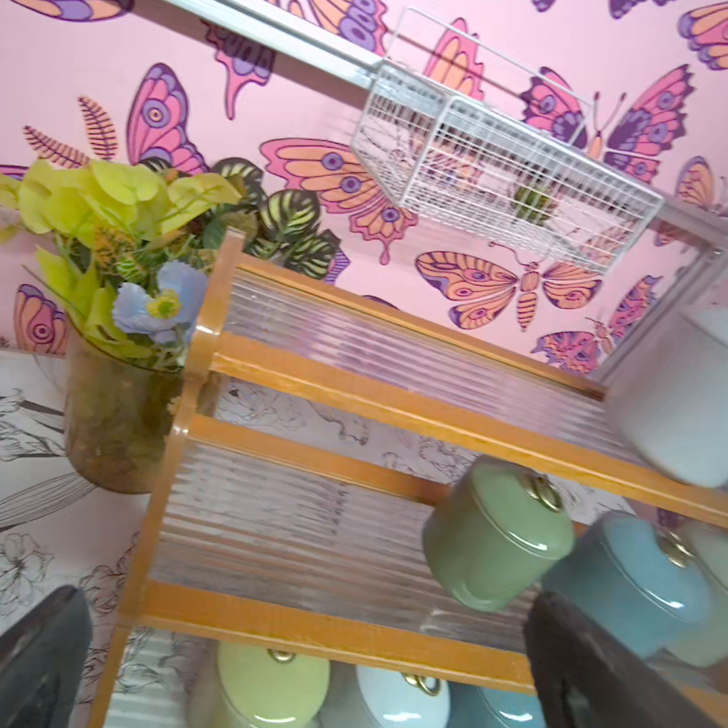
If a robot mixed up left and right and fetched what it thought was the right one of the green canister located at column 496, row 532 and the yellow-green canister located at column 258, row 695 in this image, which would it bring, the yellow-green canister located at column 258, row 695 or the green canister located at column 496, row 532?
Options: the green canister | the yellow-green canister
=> the yellow-green canister
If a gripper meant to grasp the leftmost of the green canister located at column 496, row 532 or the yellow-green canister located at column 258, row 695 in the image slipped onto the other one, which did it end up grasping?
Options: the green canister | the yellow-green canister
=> the green canister
